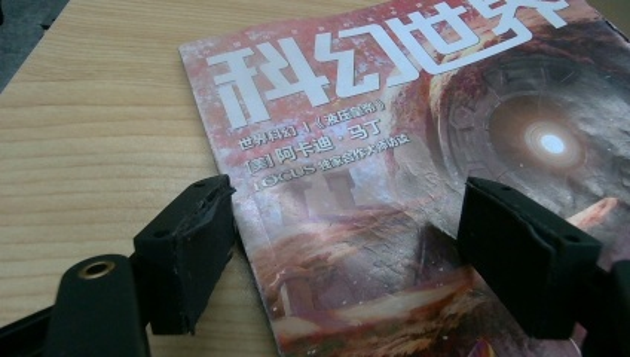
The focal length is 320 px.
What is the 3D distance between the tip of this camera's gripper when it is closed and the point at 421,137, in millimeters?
36

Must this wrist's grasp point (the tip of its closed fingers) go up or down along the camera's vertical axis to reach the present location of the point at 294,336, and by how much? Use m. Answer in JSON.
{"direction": "down", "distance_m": 0.031}

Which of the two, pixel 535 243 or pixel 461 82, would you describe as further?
pixel 461 82

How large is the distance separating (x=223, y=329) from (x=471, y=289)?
0.071 metres

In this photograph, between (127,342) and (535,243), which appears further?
(535,243)

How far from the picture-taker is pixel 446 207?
10.0cm

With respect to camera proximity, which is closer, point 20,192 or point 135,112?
point 20,192

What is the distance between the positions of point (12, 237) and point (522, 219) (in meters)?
0.142

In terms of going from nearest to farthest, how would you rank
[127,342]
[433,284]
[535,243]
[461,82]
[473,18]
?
[127,342] → [535,243] → [433,284] → [461,82] → [473,18]

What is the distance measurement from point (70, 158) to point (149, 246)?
78mm

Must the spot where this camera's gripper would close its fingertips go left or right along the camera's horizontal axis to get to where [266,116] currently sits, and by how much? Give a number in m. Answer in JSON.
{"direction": "left", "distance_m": 0.027}

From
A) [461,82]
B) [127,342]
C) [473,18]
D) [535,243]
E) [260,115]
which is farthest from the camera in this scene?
[473,18]

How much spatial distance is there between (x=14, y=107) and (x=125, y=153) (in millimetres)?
50

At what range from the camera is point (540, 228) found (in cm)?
6.7

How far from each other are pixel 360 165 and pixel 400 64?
61 mm

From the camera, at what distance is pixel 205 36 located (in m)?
0.153

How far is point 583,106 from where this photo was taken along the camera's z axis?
0.130 meters

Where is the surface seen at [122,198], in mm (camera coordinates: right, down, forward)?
(-65, 7, 108)

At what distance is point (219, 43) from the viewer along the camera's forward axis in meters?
0.137

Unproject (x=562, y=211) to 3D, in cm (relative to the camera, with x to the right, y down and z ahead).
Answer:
(7.8, 1.0, 10.1)

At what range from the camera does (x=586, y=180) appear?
0.109 m

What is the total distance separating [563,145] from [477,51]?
5.7 centimetres

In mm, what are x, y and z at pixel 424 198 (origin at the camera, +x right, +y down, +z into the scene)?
(34, 6, 101)

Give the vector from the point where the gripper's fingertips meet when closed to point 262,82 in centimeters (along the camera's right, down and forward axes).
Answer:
(-3.0, -4.5, 1.1)

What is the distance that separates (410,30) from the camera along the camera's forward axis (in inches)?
6.08

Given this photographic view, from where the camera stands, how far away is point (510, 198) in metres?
0.079

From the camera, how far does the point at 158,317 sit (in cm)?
6.6
